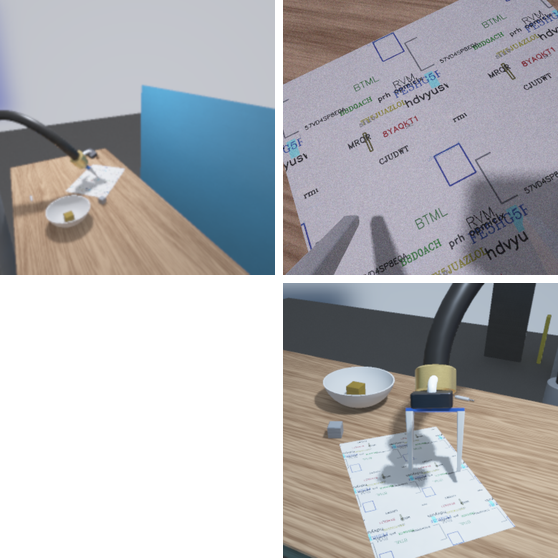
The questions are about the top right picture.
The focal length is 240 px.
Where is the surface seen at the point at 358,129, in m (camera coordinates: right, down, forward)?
(-0.040, -0.005, 0.159)

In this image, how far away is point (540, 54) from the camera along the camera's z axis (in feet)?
0.521

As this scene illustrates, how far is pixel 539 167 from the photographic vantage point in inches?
5.14

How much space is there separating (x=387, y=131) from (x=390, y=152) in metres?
0.014

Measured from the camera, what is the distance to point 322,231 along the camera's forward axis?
0.137m

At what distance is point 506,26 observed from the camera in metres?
0.172

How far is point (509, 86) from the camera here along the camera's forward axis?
6.04 inches

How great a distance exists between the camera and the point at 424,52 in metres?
0.175

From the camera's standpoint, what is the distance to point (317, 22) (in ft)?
0.668

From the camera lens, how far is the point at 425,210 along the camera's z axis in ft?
0.433

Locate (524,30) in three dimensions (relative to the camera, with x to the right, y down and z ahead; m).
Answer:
(0.072, -0.073, 0.168)

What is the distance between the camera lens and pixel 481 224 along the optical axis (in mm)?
124

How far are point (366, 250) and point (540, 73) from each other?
0.148 meters

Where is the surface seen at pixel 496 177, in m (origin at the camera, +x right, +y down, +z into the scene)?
(0.042, 0.022, 0.132)
